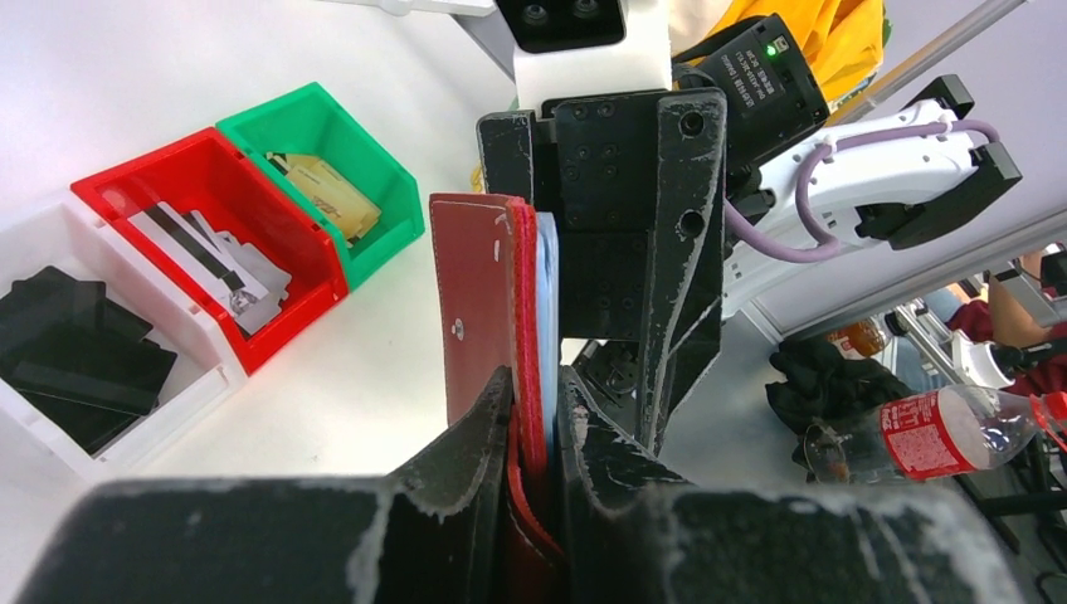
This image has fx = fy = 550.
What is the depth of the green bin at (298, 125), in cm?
50.8
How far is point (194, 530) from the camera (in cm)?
3.2
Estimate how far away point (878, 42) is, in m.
0.582
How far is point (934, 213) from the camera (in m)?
0.430
